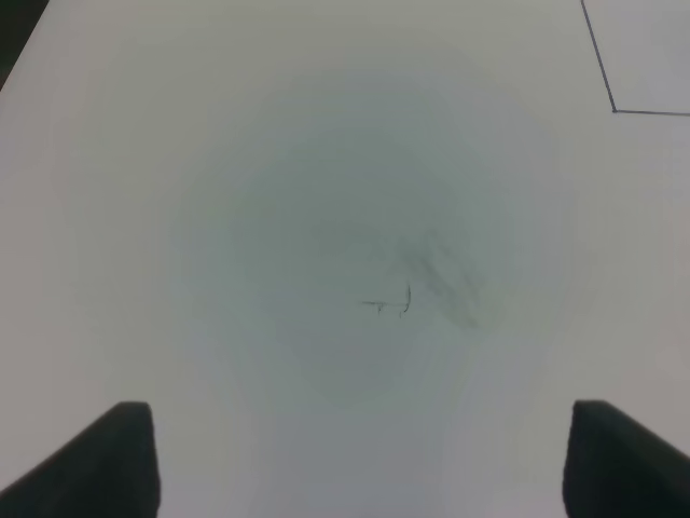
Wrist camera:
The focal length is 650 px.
How far back is the point @ 615,108 relative to the point at 76,232, as seen by the camera, in cm? No need to be exact. Say it as you would aloud. Answer: Seven centimetres
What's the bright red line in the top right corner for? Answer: The line in the top right corner is dark, not red, and nothing in view shows what it's for.
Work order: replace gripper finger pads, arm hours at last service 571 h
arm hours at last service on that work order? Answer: 571 h
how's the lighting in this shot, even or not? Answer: Uneven, with the middle of the surface looking darker and greener than the paler, pinkish edges.
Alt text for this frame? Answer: Two dark gripper fingertips over a pale, mostly bare surface with a few thin dark marks.
